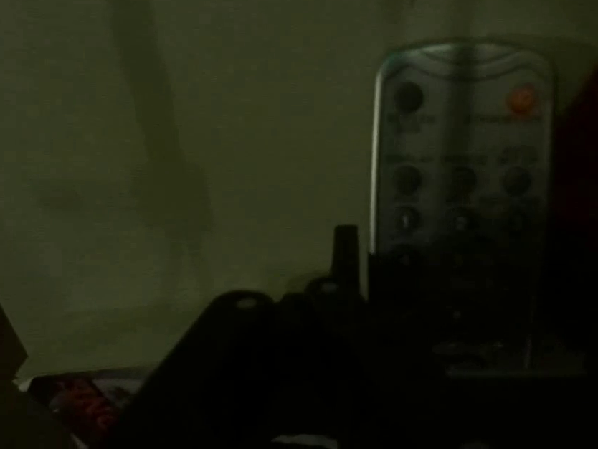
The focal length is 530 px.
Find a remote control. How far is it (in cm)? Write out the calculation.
Location: (464, 96)
Opposite edges: (371, 194), (546, 202)
Size in the image = √((546 − 371)² + (202 − 194)²) = 175 px
Physical size ≈ 4.5 cm
Depth = focal length × physical size / size in the image = 530 × 4.5 / 175 = 13.6 cm
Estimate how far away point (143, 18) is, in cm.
14.5
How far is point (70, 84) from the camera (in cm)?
16.1
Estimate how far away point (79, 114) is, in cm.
16.7
